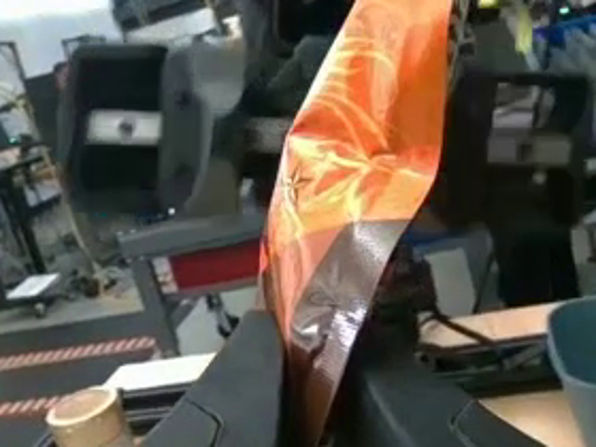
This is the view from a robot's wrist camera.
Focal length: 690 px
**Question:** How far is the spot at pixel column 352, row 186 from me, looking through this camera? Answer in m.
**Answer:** 0.095 m.

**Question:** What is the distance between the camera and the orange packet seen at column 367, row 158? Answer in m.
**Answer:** 0.096 m.

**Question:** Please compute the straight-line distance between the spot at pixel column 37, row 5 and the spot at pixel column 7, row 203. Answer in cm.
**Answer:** 156.1 cm.

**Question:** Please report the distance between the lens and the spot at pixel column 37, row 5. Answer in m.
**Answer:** 4.877 m.

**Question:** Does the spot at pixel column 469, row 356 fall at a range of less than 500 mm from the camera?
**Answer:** No.

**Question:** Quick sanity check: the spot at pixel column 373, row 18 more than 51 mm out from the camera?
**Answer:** Yes.

